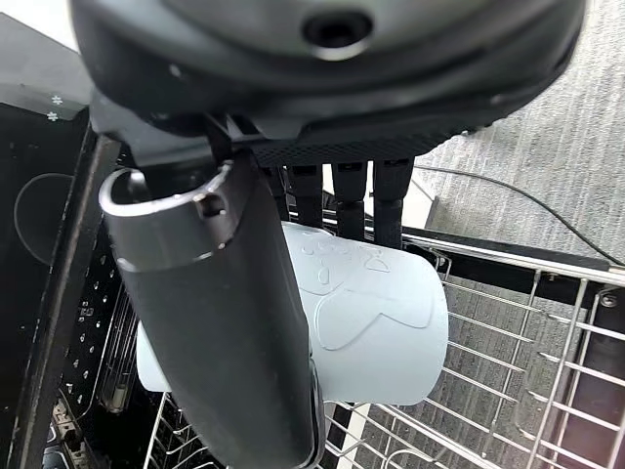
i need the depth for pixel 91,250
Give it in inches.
~7.6 in.
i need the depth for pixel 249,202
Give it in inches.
~2.4 in.
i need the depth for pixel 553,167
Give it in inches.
~22.0 in.
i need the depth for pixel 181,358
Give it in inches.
~2.7 in.
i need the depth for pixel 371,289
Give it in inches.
~4.6 in.
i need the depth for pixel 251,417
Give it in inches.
~3.0 in.
